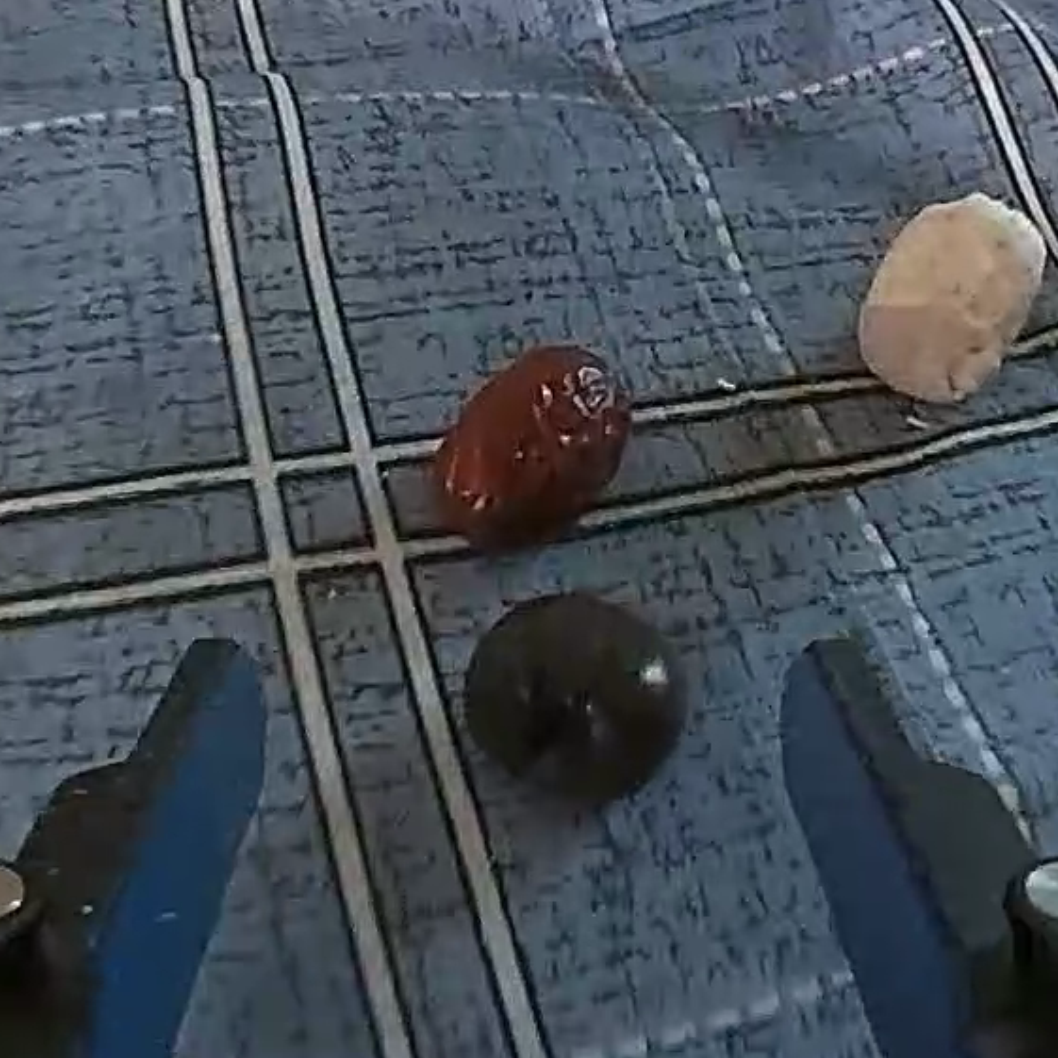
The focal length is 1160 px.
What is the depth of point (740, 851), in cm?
13.1
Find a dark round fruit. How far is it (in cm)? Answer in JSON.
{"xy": [578, 687], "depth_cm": 12.8}
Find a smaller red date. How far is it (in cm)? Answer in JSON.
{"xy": [534, 440], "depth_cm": 15.0}
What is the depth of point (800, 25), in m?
0.222
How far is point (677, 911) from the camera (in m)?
0.126
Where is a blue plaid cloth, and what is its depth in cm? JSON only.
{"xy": [12, 227], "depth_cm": 17.5}
